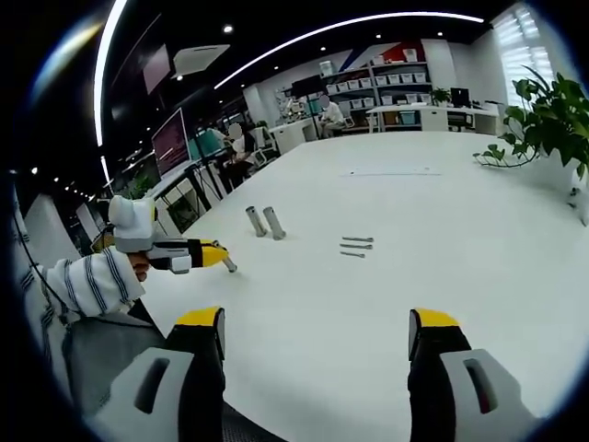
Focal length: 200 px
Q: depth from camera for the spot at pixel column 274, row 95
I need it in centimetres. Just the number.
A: 507
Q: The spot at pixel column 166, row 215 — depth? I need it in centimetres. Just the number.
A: 159
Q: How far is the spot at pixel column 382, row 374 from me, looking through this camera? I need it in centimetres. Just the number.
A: 14
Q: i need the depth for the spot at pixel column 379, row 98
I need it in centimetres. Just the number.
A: 388
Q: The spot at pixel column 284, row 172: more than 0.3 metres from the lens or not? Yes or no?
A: Yes
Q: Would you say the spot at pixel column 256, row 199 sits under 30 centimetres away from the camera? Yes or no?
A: No
